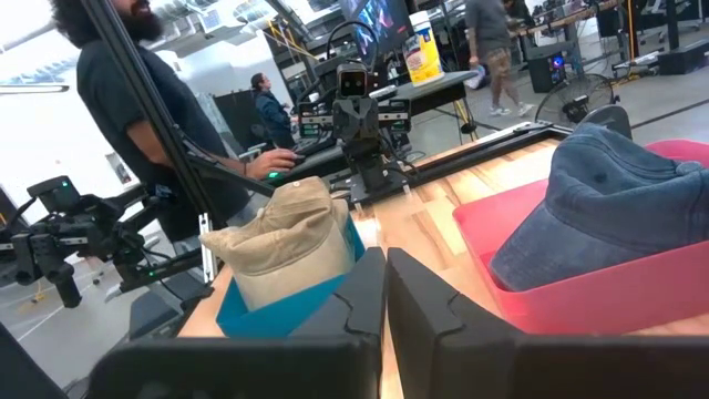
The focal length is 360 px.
By my estimate, the point at [667, 155] is 38.0 centimeters from the camera.
The distance between the lens and the point at [503, 286] is 33.7 centimeters.
From the point at [212, 26] to the point at [692, 217] it is 566.5 centimeters.
The distance from the camera to the point at [692, 217] comes out to 25.3 centimeters.
Weighing the point at [447, 313] against the point at [216, 269] for camera distance, the nearer is the point at [447, 313].
Seen from the camera, the point at [212, 26] lies at a depth of 489.4 centimeters.
From where the picture was taken, the point at [433, 347] is about 6.3 centimeters away.
